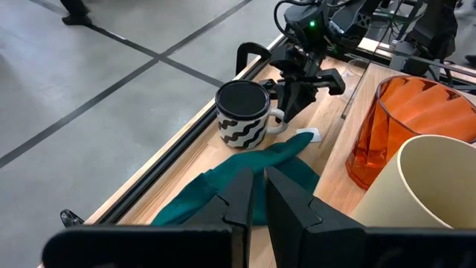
How deep is the green cloth seen at x=278, y=156 relative to the fingertips, in the gripper's pointing direction?
~11.4 in.
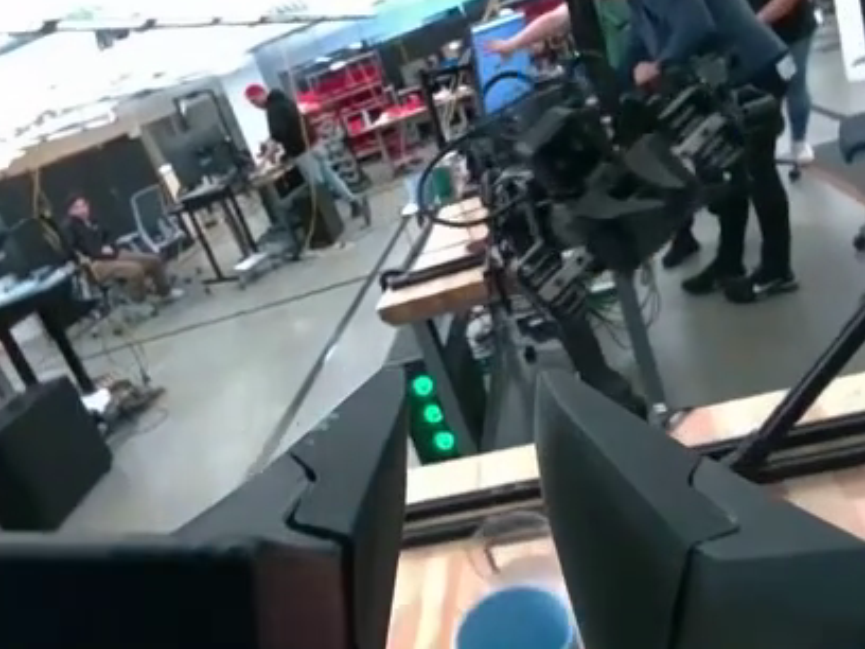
How deep is the blue cup seen at x=516, y=626 relative to the fingertips, in the gripper's pointing direction?
~9.6 in.
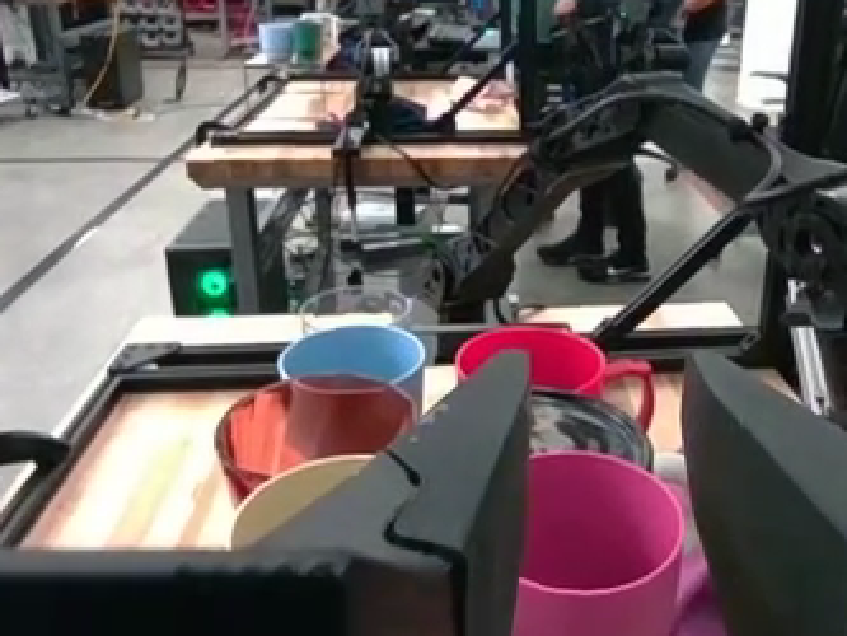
How deep is the blue cup seen at x=372, y=352 relative to the fingertips, in the gripper's pointing direction?
~12.7 in.
